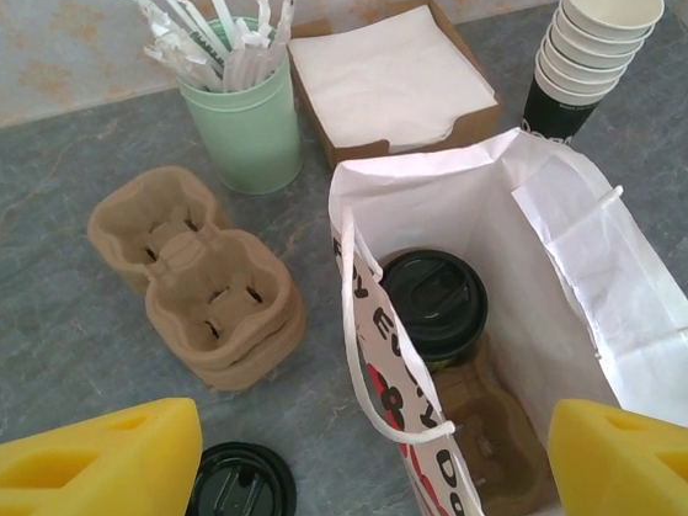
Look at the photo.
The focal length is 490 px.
> How far does the hand have to reach forward to get level with the loose black lid in millimeters?
about 182 mm
> How far does the hand have to reach forward to get level with the open white-and-red paper bag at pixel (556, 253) in millimeters?
about 184 mm
> How far does the hand have to reach forward to get level with the takeout coffee in millimeters?
about 234 mm
> How far does the hand have to reach forward to get level with the brown cardboard carrier in millimeters?
about 225 mm
> Looking at this wrist-camera photo, should the end effector go up or down to be pointed right at the loose black lid?
down
